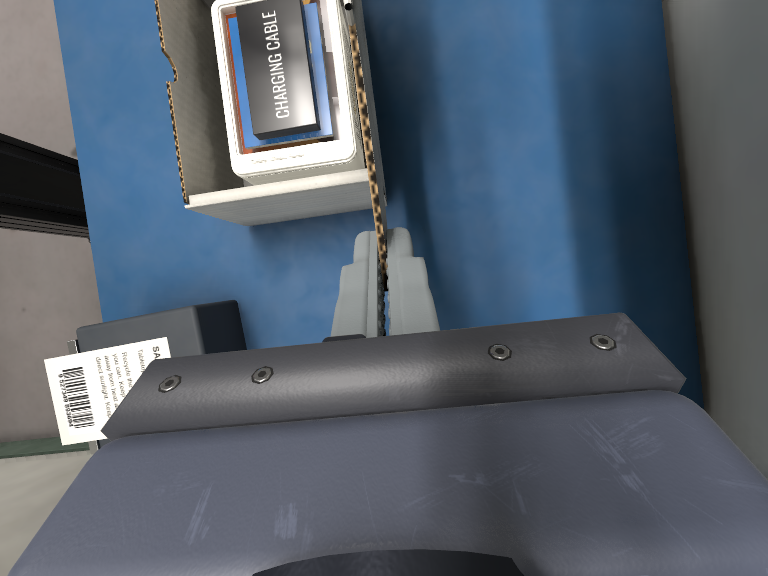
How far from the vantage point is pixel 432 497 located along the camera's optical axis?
0.160 feet

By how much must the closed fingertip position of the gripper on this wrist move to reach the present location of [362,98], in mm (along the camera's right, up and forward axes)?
(-8, 46, -45)

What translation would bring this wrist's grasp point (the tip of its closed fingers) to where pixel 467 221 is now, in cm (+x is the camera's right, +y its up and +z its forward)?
(8.2, 4.7, 17.5)

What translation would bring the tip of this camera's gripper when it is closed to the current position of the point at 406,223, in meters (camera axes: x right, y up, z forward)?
(0.022, 0.046, 0.179)

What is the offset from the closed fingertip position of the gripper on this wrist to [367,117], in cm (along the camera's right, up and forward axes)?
(-0.6, 4.1, -4.3)

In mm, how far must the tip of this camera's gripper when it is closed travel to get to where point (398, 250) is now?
26

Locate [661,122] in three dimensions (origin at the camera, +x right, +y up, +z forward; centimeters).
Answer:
(26.1, 15.6, 32.2)

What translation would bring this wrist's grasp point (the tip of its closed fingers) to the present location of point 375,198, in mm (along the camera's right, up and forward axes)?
(-3, 15, -33)

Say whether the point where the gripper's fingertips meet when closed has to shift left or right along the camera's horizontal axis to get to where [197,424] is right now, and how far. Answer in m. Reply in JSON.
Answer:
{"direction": "left", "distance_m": 0.036}

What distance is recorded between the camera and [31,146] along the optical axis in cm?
70.7

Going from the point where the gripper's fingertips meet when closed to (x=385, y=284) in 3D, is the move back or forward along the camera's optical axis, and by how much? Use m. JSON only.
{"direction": "back", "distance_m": 0.020}

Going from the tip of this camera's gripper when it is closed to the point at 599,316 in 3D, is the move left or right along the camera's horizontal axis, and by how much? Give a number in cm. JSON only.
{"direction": "right", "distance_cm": 4.8}

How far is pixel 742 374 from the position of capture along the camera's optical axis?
0.953ft

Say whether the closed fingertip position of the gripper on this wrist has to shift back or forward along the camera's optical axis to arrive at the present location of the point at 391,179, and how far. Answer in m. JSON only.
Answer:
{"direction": "forward", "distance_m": 0.179}

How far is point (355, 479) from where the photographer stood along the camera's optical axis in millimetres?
52

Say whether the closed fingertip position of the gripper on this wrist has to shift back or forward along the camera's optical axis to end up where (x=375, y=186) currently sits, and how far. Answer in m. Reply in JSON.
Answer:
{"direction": "back", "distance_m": 0.034}

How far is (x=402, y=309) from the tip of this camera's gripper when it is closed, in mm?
63
